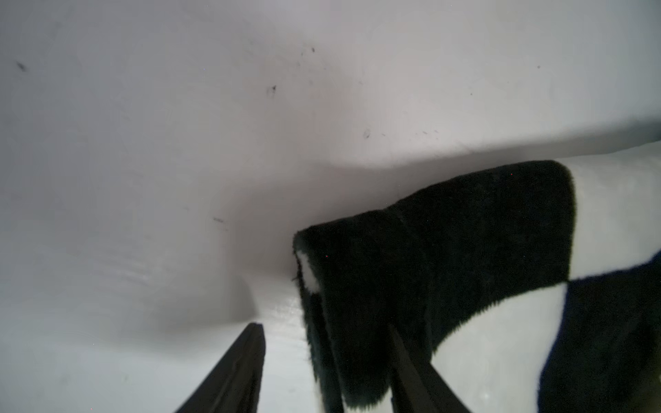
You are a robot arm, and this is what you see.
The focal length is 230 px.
<question>If I'm looking through this camera, how far away is the surface at (501, 138)? Roughly is fine. Write numbers in words.</question>
<answer>thirteen centimetres</answer>
<question>I'm wondering how far the surface at (172, 17) is from the surface at (335, 32). Roughly is fine. Write numbers in words.</question>
<answer>six centimetres</answer>
<question>Let me know the depth of the surface at (474, 204). Roughly is fine. Write numbers in words.</question>
<answer>twelve centimetres</answer>
<question>Find out if the surface at (293, 38) is farther than 4.5 centimetres from the camera
(yes/no)</question>
<answer>yes</answer>
<question>Camera-wise, the surface at (335, 32) or the surface at (556, 390), which is closer?</question>
<answer>the surface at (335, 32)</answer>
